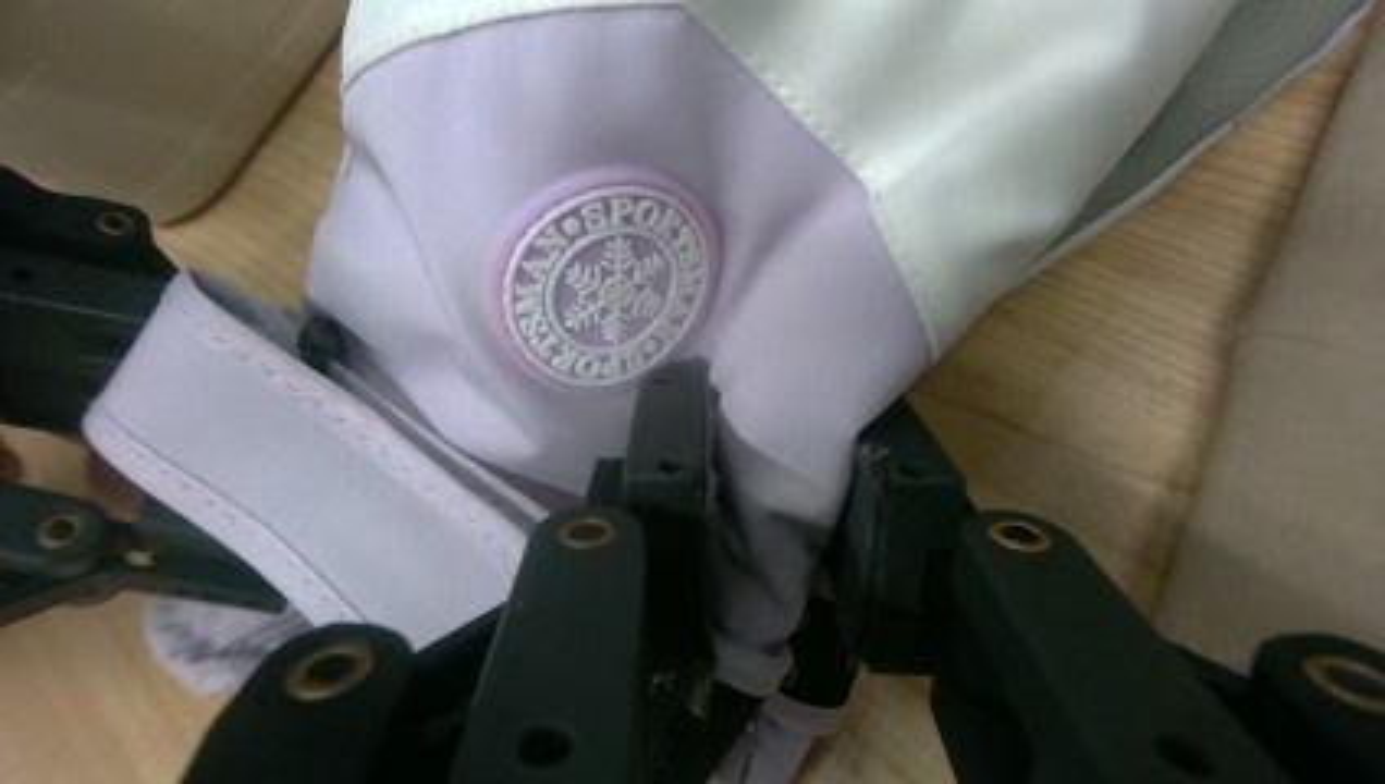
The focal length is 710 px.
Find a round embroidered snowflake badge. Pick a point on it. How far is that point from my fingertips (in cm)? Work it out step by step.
Where the fingertips would meet: at (746, 446), depth ≈ 11.2 cm
Round embroidered snowflake badge: at (605, 285), depth ≈ 8.3 cm
Forward = object depth − fingertip depth = 8.3 − 11.2 = -2.9 cm
Right of the fingertips ≈ -1.9 cm
Down from the fingertips ≈ -2.1 cm
Distance = √(forward² + right² + down²) = √((-2.9)² + (-1.9)² + (-2.1)²) = 4.1 cm
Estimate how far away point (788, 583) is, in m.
0.089
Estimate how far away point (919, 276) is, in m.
0.076
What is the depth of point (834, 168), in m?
0.075
